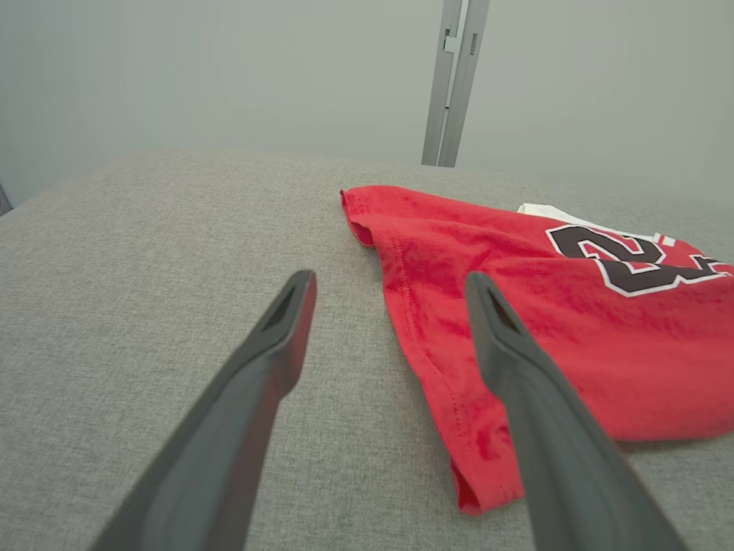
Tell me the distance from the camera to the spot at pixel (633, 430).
17.3 cm

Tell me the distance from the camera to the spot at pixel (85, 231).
30.9 cm

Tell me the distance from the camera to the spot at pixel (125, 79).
72.7 cm

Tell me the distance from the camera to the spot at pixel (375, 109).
74.0 cm

